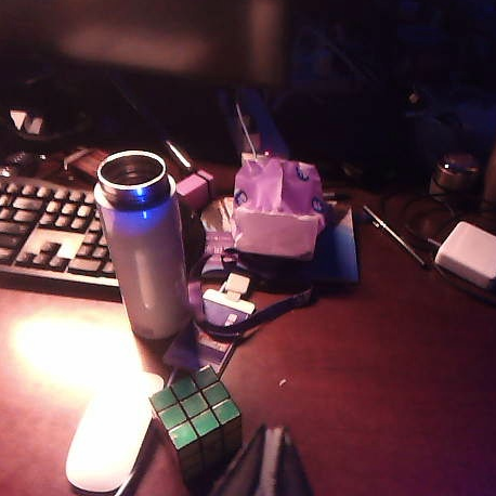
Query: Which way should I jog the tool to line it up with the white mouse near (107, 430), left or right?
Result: Looks like left.
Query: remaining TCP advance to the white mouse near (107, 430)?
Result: About 23.1 cm, forward only.
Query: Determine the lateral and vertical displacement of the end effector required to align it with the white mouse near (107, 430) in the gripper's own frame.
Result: It's 17.9 cm to the left and 27.9 cm down in the gripper's frame.
